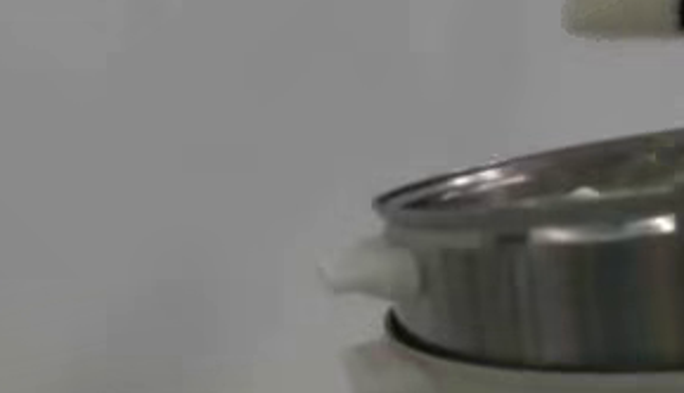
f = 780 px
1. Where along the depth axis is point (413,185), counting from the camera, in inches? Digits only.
20.7
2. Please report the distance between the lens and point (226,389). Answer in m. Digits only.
0.727
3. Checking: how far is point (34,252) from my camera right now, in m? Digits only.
0.688
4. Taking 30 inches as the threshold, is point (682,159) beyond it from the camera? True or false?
false
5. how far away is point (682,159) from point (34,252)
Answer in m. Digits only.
0.535
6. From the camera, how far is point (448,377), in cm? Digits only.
38.2
